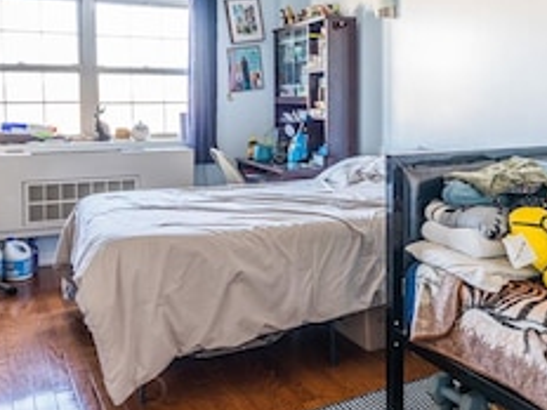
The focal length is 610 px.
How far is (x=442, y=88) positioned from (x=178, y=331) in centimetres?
202

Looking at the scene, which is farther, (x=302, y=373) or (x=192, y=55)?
(x=192, y=55)

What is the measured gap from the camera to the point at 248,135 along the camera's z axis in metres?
5.18

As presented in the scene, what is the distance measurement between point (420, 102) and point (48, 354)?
2394mm

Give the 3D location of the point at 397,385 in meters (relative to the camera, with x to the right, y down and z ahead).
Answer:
(0.47, 0.64, 2.29)

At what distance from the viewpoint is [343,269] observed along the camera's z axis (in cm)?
268

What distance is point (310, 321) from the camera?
263cm

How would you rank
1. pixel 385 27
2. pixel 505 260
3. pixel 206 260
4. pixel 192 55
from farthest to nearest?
pixel 192 55
pixel 385 27
pixel 206 260
pixel 505 260

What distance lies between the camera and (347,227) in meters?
2.68

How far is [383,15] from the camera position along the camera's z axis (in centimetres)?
379

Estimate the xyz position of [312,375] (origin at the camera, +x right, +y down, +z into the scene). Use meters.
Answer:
(0.19, 0.71, 2.71)

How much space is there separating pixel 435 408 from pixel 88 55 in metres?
3.69

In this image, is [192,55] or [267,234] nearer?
[267,234]

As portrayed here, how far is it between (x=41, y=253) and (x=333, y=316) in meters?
2.79

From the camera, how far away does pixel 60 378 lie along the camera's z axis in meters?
2.77

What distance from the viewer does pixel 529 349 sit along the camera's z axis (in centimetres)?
167

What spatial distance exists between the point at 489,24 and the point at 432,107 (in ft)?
2.15

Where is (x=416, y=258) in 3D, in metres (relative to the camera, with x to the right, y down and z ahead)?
(0.51, 0.18, 2.13)

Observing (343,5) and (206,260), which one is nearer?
(206,260)

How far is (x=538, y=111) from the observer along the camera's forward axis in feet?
9.20

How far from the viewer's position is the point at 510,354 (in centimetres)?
173

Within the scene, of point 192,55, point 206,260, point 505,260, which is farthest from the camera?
point 192,55

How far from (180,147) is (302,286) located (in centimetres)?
252
